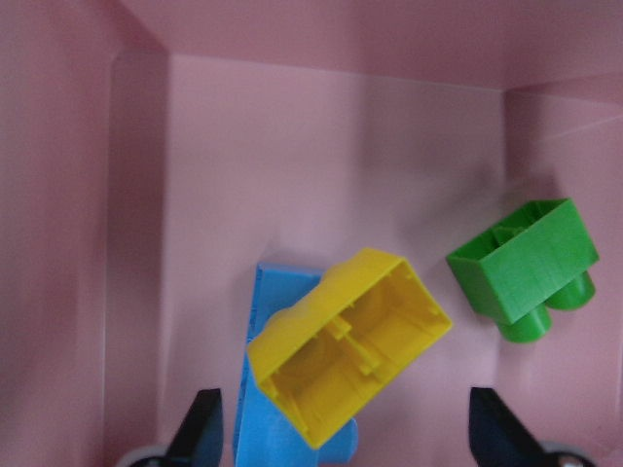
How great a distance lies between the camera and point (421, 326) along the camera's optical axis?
160 millimetres

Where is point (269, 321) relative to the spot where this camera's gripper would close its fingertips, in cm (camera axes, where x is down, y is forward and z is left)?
(-2.1, 3.3, 3.2)

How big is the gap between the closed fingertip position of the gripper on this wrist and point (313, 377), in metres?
0.014

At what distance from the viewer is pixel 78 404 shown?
0.646 feet

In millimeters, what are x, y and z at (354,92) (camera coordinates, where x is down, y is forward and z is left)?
(-76, 241, -22)

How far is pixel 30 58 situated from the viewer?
15.0cm

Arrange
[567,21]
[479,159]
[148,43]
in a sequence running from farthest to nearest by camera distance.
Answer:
[479,159]
[148,43]
[567,21]

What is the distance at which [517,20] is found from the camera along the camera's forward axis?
0.183 m

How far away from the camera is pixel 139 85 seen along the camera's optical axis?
0.218m

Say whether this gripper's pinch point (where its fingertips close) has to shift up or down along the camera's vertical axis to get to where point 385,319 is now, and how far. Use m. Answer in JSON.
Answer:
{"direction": "up", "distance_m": 0.026}

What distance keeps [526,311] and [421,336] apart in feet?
0.317

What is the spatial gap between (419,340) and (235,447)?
110 mm

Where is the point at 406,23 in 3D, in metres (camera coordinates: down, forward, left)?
(-0.088, 0.188, -0.038)

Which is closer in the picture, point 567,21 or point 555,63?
point 567,21

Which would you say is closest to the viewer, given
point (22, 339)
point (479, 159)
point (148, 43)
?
point (22, 339)

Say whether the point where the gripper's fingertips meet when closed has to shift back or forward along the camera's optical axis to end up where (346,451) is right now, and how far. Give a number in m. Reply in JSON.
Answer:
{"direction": "forward", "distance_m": 0.056}

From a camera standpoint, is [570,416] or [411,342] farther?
[570,416]

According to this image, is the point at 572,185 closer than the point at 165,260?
No

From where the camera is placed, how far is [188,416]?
0.419 ft

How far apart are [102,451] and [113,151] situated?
14.7cm

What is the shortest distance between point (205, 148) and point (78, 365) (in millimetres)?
115

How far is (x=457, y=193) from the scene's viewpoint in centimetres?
25.4

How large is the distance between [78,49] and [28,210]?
7.1cm

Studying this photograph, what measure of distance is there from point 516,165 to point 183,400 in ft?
0.734

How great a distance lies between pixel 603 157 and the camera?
0.899 ft

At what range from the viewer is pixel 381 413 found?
0.250 meters

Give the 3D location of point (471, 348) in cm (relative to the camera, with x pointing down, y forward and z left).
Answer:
(6.5, 26.0, -9.1)
